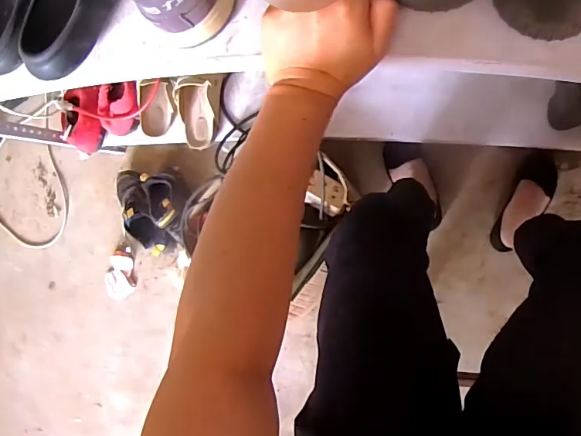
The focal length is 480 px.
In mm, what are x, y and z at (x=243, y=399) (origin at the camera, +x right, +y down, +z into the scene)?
(-26, 82, 213)

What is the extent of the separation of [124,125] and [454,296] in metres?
0.781

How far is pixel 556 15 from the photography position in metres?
0.273

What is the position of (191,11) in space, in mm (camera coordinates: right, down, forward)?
(-84, -146, 326)

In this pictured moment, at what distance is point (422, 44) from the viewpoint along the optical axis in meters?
0.340

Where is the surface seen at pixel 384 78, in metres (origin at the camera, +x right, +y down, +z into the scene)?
(0.160, -0.255, 0.836)

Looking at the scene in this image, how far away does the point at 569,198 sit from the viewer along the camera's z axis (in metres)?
0.864

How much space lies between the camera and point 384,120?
0.833 meters

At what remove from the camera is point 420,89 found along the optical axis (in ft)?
2.653

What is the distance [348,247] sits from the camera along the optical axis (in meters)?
0.576

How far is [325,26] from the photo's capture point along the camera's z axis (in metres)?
0.313

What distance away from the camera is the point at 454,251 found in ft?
3.151

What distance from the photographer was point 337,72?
33.1cm
